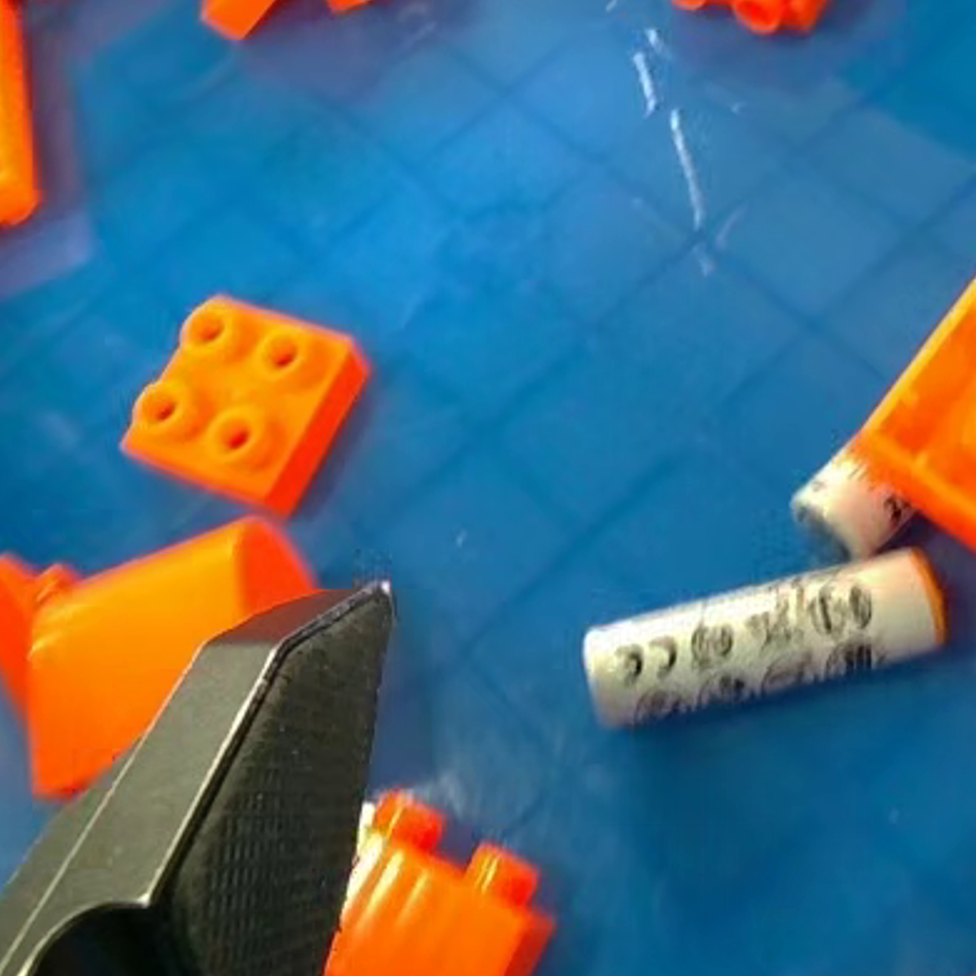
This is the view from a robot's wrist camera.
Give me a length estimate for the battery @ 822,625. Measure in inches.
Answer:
1.8
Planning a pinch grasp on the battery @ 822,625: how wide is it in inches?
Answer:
0.5
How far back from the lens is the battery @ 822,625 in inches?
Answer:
4.8
